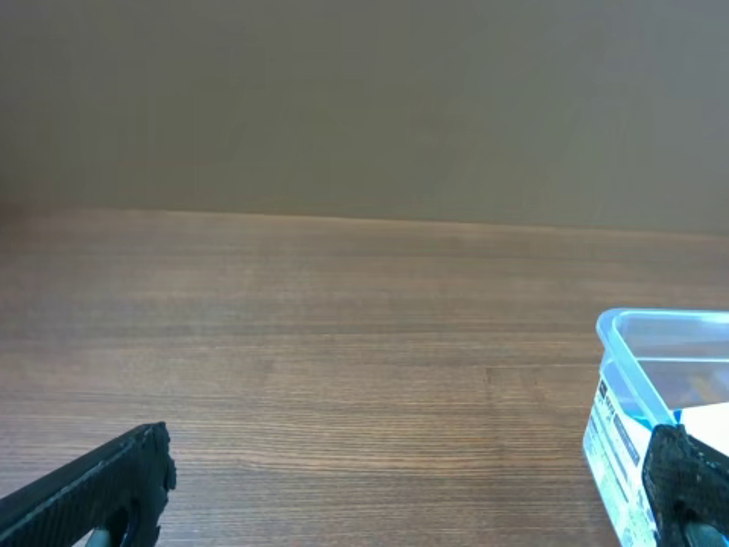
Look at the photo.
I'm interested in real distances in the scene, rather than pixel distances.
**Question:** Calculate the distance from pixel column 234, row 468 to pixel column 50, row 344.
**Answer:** Best guess: 20.4cm.

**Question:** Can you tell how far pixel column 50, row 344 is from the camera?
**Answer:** I'd say 40.3cm.

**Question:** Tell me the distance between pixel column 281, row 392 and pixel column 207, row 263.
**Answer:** It comes to 21.4cm.

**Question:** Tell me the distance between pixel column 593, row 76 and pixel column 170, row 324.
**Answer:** Just about 49.4cm.

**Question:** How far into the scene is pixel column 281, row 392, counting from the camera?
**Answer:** Its depth is about 35.5cm.

